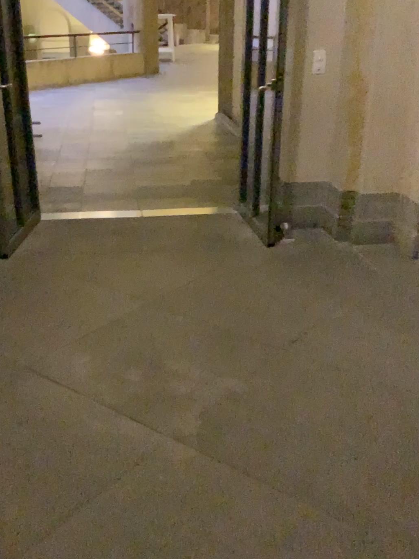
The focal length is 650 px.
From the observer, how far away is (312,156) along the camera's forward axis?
445 cm

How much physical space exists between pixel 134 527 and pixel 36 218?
3.17 m

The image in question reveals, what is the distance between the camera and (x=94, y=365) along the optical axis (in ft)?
9.53

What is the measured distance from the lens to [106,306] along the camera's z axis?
3442 millimetres

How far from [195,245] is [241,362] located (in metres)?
1.50

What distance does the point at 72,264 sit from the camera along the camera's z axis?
3.99 meters

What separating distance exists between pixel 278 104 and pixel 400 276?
4.92 feet

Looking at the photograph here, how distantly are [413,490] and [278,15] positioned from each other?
3.30 m

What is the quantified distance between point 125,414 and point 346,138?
2516 millimetres

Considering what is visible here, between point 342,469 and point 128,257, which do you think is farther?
point 128,257

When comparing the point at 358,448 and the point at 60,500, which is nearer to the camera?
the point at 60,500

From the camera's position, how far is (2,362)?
2903mm

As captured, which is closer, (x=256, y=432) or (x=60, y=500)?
(x=60, y=500)

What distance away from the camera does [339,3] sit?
396 cm

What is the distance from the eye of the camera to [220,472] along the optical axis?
227 cm

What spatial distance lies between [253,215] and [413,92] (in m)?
1.41

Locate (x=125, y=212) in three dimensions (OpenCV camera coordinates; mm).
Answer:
(-641, -512, 4930)

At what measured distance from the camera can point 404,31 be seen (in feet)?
12.8

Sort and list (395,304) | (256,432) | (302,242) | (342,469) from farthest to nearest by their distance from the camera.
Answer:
(302,242)
(395,304)
(256,432)
(342,469)

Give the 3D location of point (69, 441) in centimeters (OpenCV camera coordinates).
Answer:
(-51, 59, 241)

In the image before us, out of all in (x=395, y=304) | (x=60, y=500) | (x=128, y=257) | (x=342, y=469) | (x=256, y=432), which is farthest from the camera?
(x=128, y=257)

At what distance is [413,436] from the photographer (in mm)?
2466

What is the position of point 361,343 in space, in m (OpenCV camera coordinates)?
(0.71, 0.30, 3.11)
